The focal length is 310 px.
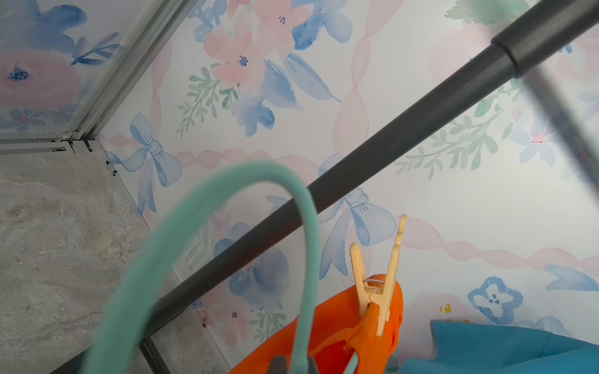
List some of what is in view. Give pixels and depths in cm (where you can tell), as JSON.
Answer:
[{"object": "mint-green wire hanger", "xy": [193, 224]}, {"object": "cream plastic clothespin", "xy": [386, 298], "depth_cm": 20.1}]

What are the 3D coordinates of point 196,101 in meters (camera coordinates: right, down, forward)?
(-0.179, -0.137, 0.532)

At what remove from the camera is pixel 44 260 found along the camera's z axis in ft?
1.405

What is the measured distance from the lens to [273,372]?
3.28 inches

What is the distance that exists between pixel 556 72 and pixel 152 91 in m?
0.598

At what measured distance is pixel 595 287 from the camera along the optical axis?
0.381m

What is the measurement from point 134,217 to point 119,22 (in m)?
0.314

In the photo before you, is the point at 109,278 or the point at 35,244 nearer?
the point at 35,244

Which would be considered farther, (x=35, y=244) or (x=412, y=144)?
(x=35, y=244)

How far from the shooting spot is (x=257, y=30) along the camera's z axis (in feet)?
1.558

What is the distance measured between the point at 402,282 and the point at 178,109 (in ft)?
1.518

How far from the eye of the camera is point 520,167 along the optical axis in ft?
1.285

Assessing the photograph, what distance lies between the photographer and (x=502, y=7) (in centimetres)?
37.2

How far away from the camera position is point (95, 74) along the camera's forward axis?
53.3 centimetres

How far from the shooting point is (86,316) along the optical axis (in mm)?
432

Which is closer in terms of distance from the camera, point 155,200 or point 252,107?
point 252,107

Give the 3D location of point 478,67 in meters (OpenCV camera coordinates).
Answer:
(0.100, -0.063, 0.177)

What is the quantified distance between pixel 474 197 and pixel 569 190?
0.101 meters
